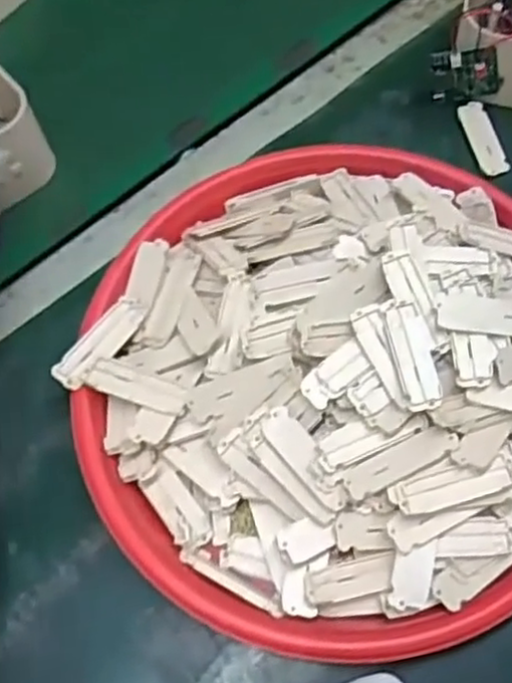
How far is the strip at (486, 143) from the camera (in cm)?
48.8
